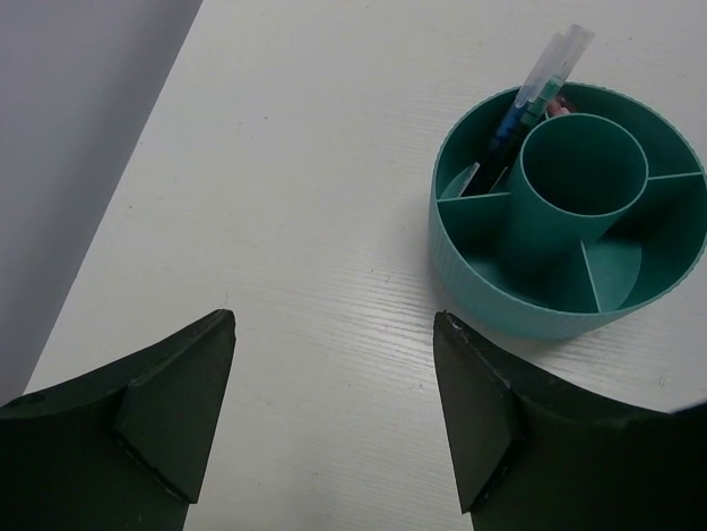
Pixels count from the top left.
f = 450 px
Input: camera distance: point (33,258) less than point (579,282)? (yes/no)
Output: no
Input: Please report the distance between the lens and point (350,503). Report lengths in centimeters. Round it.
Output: 29
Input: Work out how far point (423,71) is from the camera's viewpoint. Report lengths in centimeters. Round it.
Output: 41
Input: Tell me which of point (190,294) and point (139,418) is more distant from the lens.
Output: point (190,294)
